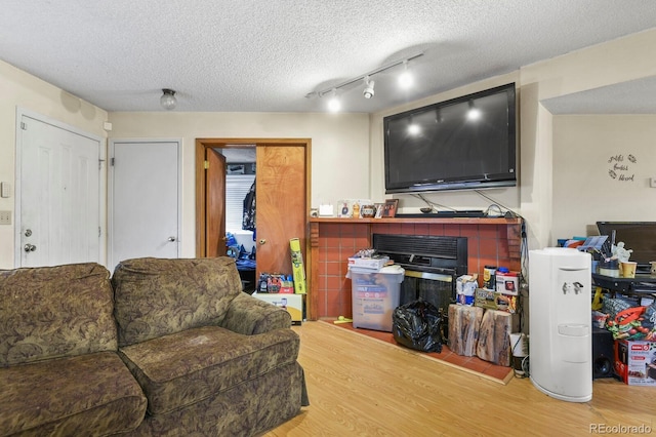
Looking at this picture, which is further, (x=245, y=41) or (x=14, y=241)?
(x=14, y=241)

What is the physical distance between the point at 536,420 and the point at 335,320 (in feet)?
6.54

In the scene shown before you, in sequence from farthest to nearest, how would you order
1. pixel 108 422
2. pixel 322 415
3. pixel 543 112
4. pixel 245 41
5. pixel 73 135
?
pixel 73 135 → pixel 543 112 → pixel 245 41 → pixel 322 415 → pixel 108 422

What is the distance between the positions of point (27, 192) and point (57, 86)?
40.6 inches

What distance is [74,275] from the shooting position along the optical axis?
1775mm

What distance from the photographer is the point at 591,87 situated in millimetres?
2201

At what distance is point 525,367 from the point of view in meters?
2.24

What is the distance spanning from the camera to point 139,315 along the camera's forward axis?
183 cm

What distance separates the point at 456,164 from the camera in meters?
2.75

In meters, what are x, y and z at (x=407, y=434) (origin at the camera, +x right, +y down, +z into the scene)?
(0.42, 1.15, 1.64)

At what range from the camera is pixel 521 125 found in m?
2.56

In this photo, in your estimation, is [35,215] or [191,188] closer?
[35,215]

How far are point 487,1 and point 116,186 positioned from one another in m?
3.81

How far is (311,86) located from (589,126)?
253 centimetres

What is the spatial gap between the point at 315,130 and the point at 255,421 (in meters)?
2.82

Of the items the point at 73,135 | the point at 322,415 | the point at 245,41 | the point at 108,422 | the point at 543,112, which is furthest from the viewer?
the point at 73,135

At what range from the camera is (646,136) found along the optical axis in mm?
2693

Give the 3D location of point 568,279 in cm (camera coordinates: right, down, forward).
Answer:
(153, 39, 196)

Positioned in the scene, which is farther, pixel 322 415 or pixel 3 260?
pixel 3 260

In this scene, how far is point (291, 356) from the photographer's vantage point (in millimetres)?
1805

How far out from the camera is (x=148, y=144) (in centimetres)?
348

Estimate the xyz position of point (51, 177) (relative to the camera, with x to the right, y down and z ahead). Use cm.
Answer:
(-253, -37, 282)

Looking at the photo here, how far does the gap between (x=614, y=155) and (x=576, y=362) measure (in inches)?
76.2
